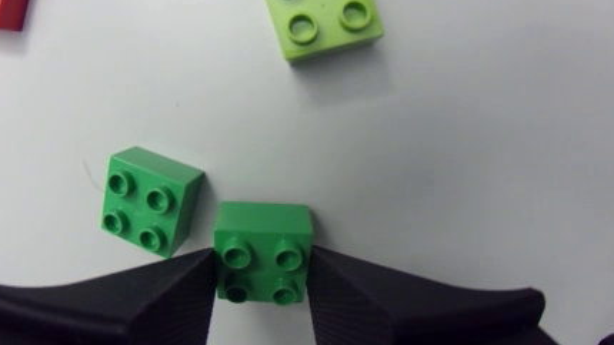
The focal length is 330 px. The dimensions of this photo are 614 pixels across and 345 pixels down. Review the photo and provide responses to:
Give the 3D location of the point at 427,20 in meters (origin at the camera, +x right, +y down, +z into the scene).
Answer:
(0.046, -0.055, 0.104)

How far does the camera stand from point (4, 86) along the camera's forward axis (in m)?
0.110

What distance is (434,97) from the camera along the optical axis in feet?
0.364

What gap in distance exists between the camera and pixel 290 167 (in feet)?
0.388

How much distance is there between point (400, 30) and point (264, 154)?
0.221 ft

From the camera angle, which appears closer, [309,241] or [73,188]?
[309,241]

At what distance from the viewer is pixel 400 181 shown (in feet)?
0.390

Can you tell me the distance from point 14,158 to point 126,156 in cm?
8.9

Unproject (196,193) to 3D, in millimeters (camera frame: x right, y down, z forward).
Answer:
(-42, 8, 118)

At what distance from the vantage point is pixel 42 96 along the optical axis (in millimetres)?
112

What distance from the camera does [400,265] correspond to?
0.127 meters

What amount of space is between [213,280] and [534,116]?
0.459 ft

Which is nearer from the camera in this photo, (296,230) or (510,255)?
(296,230)

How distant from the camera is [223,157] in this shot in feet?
0.386

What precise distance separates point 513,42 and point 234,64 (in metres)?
0.112

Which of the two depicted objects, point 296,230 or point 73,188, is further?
point 73,188

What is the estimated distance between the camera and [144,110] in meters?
0.114

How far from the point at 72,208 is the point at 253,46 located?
114mm

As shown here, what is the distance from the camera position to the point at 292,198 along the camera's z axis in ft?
0.397

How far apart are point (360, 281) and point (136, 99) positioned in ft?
0.343

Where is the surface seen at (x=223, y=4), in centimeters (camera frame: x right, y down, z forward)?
(-2.9, -6.1, 10.4)
